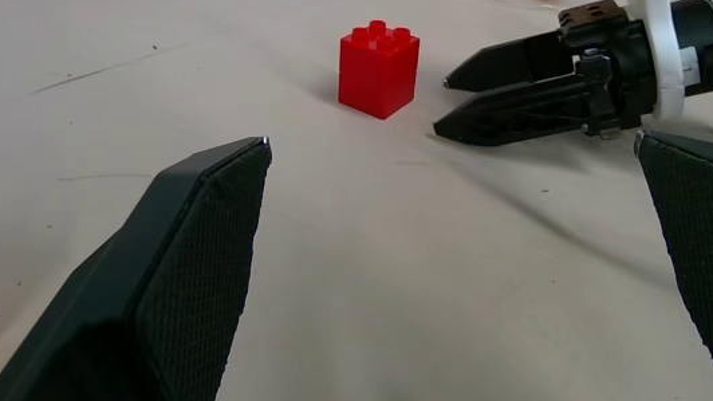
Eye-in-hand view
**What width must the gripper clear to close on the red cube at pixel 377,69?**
4.1 centimetres or so.

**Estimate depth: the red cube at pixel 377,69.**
Somewhere near 26.8 centimetres.

